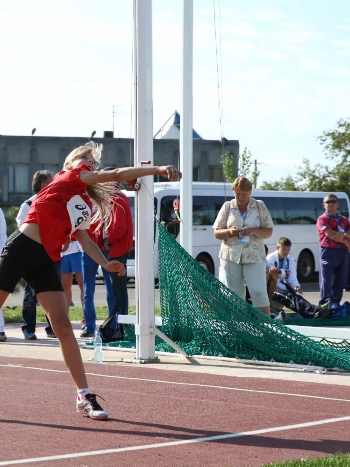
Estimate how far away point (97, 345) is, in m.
9.273
